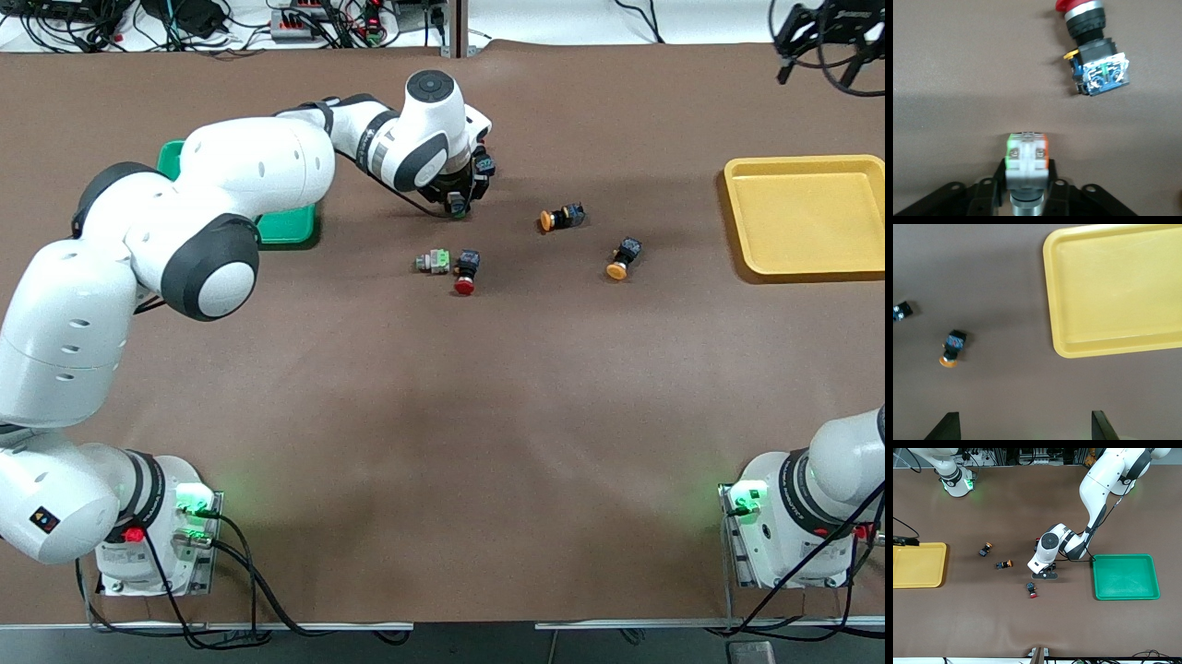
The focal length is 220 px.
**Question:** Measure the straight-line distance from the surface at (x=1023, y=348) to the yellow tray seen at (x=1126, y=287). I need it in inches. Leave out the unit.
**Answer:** 10.2

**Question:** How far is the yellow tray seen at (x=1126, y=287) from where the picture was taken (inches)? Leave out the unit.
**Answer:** 18.0

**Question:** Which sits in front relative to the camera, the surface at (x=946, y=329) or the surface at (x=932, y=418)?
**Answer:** surface at (x=946, y=329)

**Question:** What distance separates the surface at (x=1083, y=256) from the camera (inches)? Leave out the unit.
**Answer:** 17.1

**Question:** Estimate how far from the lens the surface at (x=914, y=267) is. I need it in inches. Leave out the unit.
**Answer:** 17.7

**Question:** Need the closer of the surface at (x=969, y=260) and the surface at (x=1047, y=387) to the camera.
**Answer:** surface at (x=969, y=260)

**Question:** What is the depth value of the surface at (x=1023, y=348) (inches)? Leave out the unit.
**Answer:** 20.5

